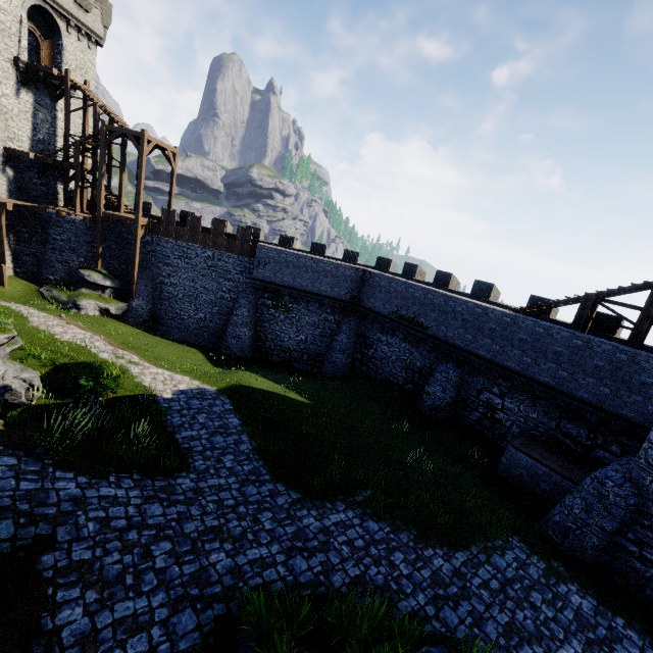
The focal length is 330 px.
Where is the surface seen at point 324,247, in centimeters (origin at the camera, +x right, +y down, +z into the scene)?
(-13, -673, 2778)

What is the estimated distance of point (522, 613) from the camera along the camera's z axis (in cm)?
855

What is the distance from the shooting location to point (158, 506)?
8.49 metres

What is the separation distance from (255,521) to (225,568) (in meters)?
1.58

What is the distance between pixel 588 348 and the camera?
45.1ft

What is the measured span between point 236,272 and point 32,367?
45.7 ft

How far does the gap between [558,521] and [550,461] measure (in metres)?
2.93

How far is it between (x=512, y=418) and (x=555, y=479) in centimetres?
372

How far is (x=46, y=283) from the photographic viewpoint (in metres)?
25.0

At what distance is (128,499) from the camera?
827cm

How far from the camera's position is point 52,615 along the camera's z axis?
582 centimetres

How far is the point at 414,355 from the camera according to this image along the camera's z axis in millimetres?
20859

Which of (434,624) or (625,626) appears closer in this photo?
(434,624)

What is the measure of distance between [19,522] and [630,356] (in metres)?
19.3

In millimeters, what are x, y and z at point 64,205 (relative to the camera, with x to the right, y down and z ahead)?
(-21141, -9767, 26375)

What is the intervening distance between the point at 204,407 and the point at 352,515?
7567 mm

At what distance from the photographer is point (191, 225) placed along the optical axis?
2472cm

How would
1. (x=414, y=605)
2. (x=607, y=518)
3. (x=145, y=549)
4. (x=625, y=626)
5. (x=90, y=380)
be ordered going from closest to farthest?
(x=145, y=549) < (x=414, y=605) < (x=625, y=626) < (x=607, y=518) < (x=90, y=380)

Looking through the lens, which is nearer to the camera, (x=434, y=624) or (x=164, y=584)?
(x=164, y=584)

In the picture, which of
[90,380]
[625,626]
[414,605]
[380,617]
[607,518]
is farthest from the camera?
[90,380]

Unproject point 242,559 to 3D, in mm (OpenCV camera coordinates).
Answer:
(-2042, 5657, 7922)

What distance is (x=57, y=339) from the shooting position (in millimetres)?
16891

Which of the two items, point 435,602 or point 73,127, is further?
point 73,127
